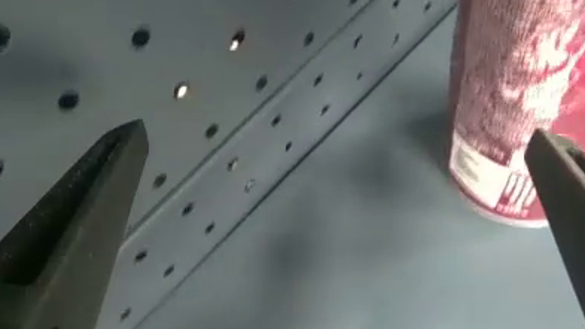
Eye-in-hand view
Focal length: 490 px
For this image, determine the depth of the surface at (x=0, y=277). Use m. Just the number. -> 0.077
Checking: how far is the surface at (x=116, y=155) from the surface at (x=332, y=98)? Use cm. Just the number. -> 12.3
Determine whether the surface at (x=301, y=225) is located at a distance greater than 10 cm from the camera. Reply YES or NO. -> YES.
